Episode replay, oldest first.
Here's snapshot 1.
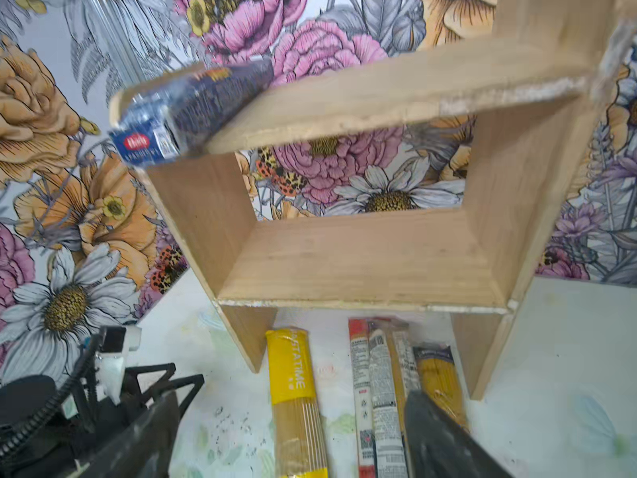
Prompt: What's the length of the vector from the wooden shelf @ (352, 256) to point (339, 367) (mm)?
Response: 226

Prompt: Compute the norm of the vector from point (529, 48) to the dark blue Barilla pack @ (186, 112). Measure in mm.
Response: 290

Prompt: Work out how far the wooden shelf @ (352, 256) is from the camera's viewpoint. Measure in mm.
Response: 418

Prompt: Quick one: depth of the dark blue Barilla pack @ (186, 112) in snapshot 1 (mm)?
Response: 214

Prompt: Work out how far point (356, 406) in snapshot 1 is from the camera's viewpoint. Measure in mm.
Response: 435

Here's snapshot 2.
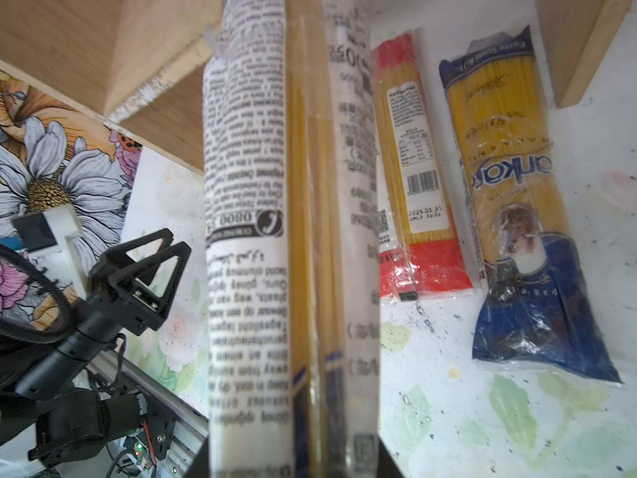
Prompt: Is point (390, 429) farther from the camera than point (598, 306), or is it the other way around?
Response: point (390, 429)

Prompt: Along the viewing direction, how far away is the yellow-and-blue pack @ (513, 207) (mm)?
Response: 244

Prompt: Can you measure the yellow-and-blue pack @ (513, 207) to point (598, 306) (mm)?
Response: 95

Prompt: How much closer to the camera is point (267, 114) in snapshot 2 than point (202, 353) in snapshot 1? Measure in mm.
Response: 503

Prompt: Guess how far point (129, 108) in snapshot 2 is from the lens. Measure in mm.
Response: 241

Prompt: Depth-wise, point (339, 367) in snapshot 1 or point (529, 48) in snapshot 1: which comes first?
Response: point (529, 48) in snapshot 1

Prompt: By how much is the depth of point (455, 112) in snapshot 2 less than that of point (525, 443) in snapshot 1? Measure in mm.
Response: 101

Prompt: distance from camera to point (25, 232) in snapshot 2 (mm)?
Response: 221

